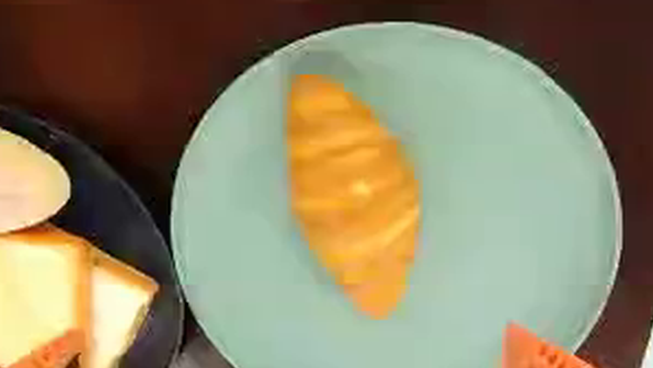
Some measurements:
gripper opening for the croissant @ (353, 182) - 0.065 meters
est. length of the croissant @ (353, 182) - 0.126 meters
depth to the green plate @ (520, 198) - 0.291 meters
